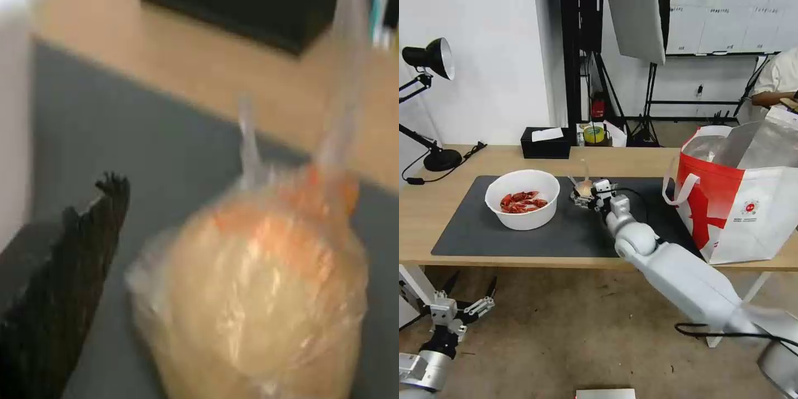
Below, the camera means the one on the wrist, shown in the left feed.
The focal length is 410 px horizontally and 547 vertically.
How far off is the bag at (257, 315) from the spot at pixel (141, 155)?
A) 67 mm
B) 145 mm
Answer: B
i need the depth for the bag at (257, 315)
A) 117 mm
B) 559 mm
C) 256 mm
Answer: A
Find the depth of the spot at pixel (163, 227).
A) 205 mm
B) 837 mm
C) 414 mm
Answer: A
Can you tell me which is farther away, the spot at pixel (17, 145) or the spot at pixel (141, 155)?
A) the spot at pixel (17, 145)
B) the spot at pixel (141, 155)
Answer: B
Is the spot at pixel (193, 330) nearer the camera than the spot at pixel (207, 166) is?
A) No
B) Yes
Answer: B
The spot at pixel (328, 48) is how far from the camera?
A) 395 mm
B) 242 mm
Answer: A
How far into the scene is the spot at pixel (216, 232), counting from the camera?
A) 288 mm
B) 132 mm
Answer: B
